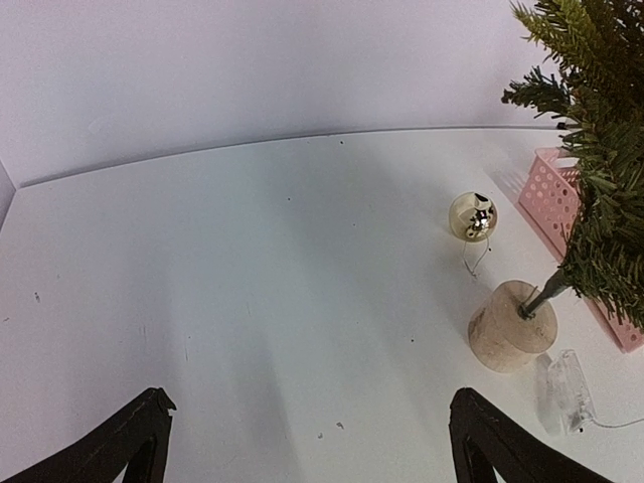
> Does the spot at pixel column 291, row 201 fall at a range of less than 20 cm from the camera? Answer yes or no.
No
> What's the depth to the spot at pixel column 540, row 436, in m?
Approximately 0.224 m
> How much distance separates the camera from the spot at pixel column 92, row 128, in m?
Approximately 0.372 m
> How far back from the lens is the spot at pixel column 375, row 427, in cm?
Approximately 23.4 cm
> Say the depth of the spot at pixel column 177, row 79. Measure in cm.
Approximately 37.3 cm
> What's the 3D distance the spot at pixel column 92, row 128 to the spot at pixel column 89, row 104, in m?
Approximately 0.036 m
